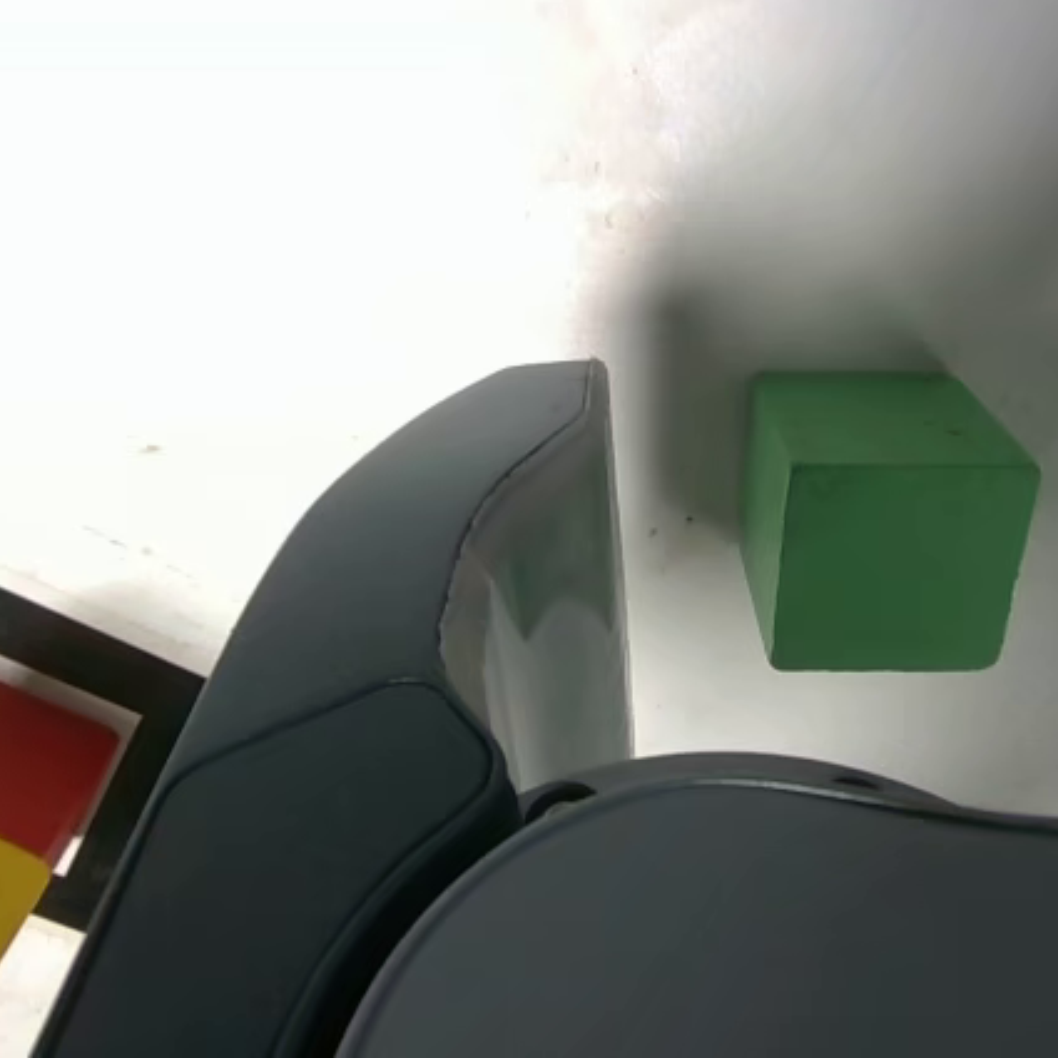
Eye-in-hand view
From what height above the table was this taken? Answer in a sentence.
The camera is 6.9 in above the table.
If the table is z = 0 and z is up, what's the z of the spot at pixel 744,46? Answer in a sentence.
Relative to the table, the height of the spot at pixel 744,46 is 0.0 in.
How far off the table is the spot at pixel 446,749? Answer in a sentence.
The spot at pixel 446,749 is 4.8 in above the table.
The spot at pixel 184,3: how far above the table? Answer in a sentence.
The spot at pixel 184,3 is 0.0 in above the table.
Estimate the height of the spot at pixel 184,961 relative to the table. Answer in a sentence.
The spot at pixel 184,961 is 5.3 in above the table.
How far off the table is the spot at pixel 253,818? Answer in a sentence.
The spot at pixel 253,818 is 5.0 in above the table.
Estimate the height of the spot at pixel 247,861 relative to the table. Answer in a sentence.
Measured up from the table, the spot at pixel 247,861 is at 5.1 in.
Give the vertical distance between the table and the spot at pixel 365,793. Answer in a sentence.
Measured up from the table, the spot at pixel 365,793 is at 4.9 in.
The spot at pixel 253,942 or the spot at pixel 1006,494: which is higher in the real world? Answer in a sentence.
The one that's higher is the spot at pixel 253,942.
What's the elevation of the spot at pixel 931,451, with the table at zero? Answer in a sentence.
The spot at pixel 931,451 is 1.4 in above the table.
